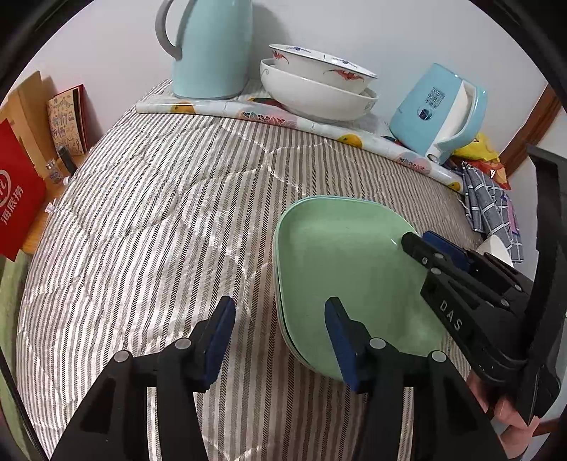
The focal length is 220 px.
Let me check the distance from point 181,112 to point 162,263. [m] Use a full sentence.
Point 181,112 and point 162,263 are 0.228 m apart.
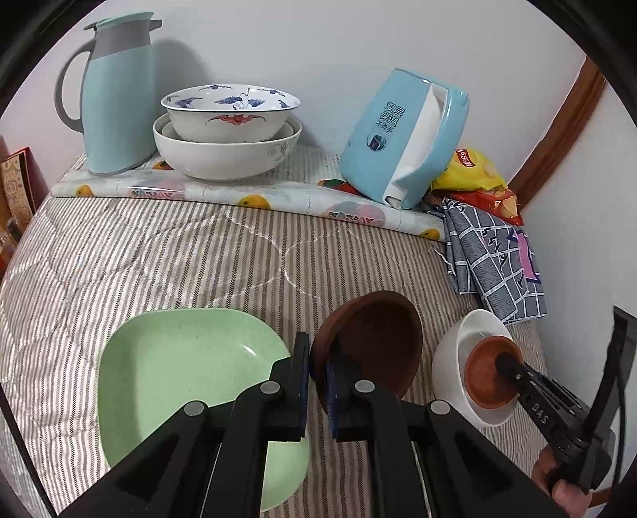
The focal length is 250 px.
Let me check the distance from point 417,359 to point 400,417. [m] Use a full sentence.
Point 417,359 and point 400,417 are 0.075 m apart.
